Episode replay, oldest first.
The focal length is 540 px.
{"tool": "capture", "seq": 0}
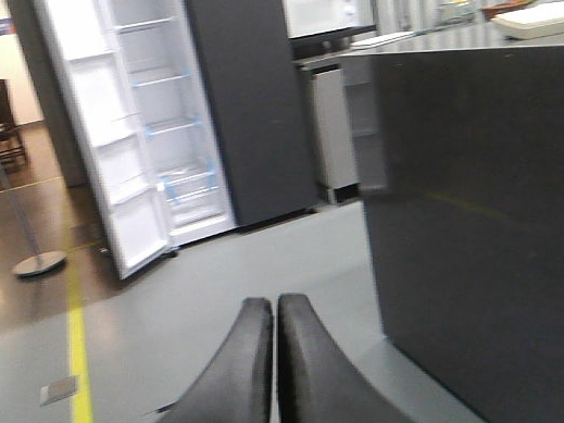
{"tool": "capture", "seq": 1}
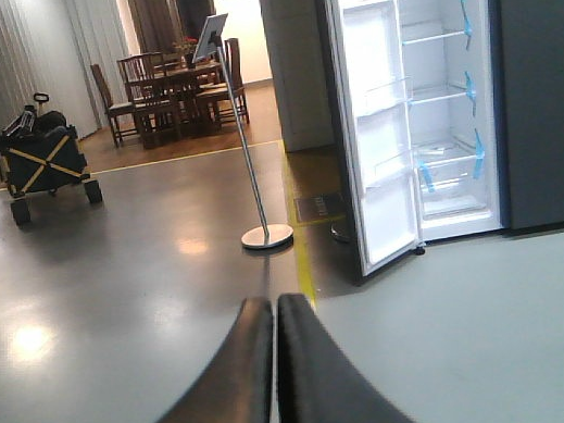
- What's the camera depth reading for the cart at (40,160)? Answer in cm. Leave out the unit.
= 394.4
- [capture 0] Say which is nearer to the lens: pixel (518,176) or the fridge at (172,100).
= pixel (518,176)
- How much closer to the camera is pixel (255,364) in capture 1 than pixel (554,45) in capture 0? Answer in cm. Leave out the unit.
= 77.6
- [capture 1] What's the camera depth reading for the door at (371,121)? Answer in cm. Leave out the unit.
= 196.1
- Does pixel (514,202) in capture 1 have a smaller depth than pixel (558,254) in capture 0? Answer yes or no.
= No.
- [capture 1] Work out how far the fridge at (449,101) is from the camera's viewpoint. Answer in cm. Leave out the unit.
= 259.6
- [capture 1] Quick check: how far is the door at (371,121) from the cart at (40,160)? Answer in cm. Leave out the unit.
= 289.4
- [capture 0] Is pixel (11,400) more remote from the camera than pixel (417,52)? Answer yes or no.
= Yes.
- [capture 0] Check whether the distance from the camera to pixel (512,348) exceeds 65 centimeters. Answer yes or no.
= Yes.
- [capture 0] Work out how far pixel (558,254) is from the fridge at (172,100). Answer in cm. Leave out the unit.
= 247.6
